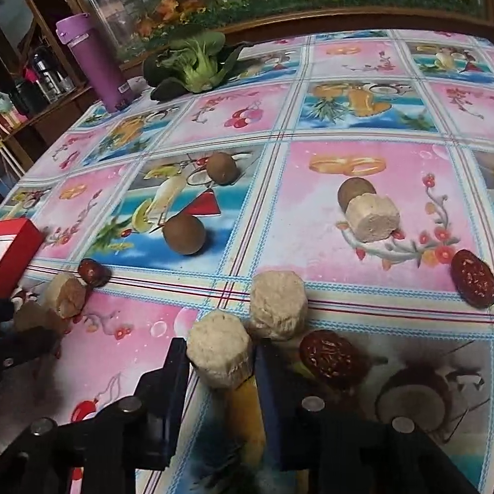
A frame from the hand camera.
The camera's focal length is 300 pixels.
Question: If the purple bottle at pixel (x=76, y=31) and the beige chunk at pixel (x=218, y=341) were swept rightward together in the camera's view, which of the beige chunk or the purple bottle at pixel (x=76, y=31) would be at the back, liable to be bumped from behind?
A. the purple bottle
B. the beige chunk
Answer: A

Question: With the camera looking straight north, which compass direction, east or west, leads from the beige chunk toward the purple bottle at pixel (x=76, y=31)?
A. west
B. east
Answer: A

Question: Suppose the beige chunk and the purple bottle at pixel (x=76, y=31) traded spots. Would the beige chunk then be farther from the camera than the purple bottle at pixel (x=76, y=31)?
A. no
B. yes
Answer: B

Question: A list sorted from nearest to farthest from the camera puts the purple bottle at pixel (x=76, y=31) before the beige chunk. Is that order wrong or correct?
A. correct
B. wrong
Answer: B

